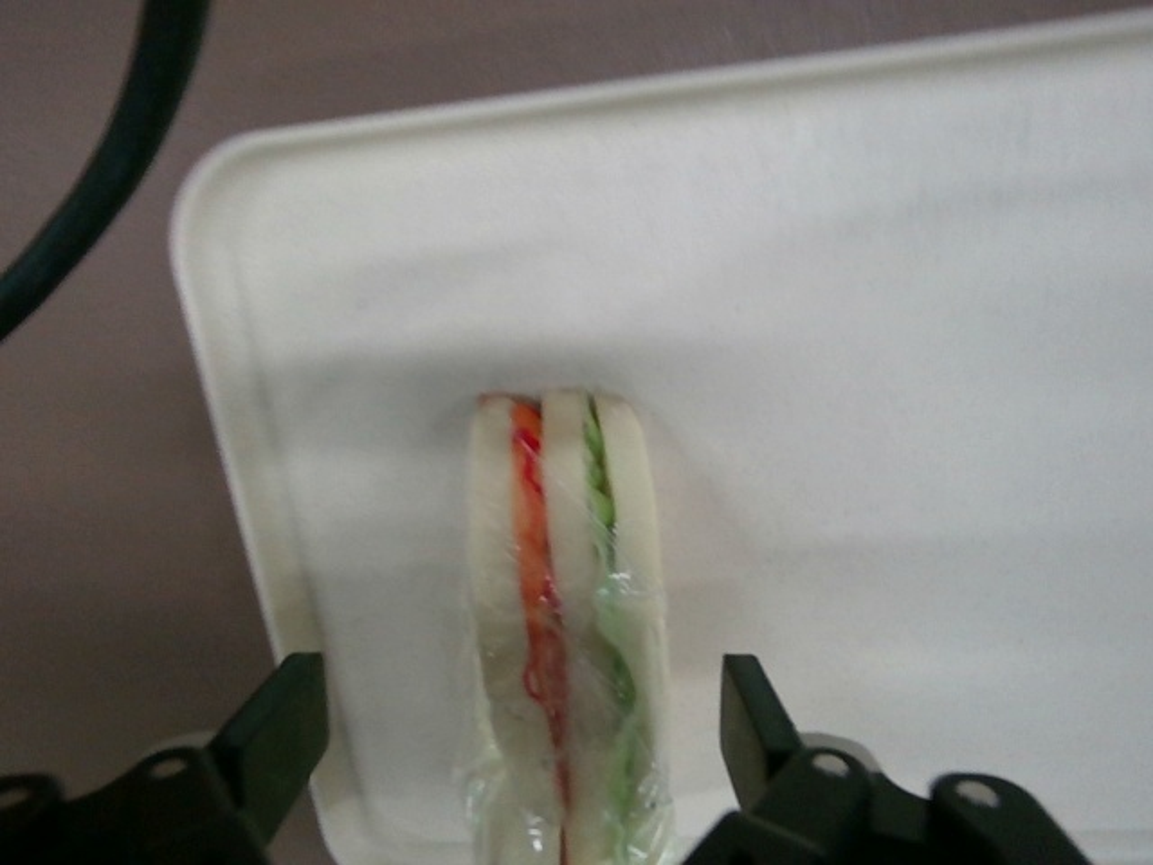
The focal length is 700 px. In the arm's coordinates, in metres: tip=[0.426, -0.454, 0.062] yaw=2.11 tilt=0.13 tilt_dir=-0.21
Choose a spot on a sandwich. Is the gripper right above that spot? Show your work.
Sandwich: at (562, 615)
Where the gripper would land: (531, 660)
Error right in the image ≈ 0.007 m
Error up in the image ≈ 0.010 m
Image right, in the arm's axes = (cos(yaw), sin(yaw)) = (cos(2.11), sin(2.11)) = (-0.513, 0.858)
Image up, in the arm's axes = (-sin(yaw), cos(yaw)) = (-0.858, -0.513)
Move = error right × image right + error up × image up = 0.007 × (-0.513, 0.858) + 0.010 × (-0.858, -0.513) = (-0.012, 0.001) m
Target = tip + move = (0.426, -0.454) + (-0.012, 0.001) = (0.414, -0.453) m
Length of the move = √((-0.012)² + 0.001²) = 0.012 m
Lined up (within 0.02 m)? 0.012 < 0.02, so yes
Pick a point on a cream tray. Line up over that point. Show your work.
Cream tray: at (901, 271)
Where the gripper would land: (531, 660)
Error right in the image ≈ 0.097 m
Error up in the image ≈ 0.088 m
Image right, in the arm's axes = (cos(yaw), sin(yaw)) = (cos(2.11), sin(2.11)) = (-0.513, 0.858)
Image up, in the arm's axes = (-sin(yaw), cos(yaw)) = (-0.858, -0.513)
Move = error right × image right + error up × image up = 0.097 × (-0.513, 0.858) + 0.088 × (-0.858, -0.513) = (-0.125, 0.038) m
Target = tip + move = (0.426, -0.454) + (-0.125, 0.038) = (0.301, -0.416) m
Length of the move = √((-0.125)² + 0.038²) = 0.131 m
Lined up to begin with (within 0.02 m)? 0.131 ≥ 0.02, so no
